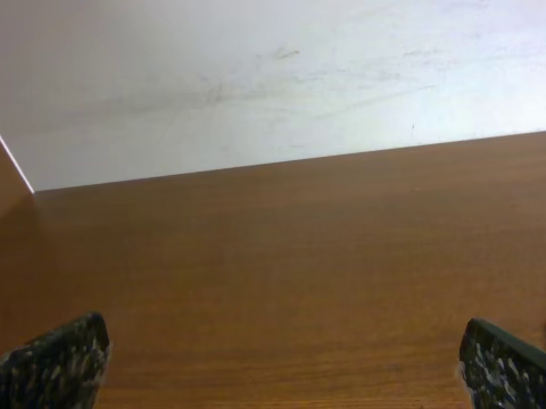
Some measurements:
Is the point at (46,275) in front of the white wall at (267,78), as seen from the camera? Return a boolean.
true

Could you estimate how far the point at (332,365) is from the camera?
approx. 27.8 centimeters

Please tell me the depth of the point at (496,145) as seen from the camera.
approx. 54.4 centimeters

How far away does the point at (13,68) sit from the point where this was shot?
approx. 60.5 centimeters

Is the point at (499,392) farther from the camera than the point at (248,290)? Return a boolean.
false

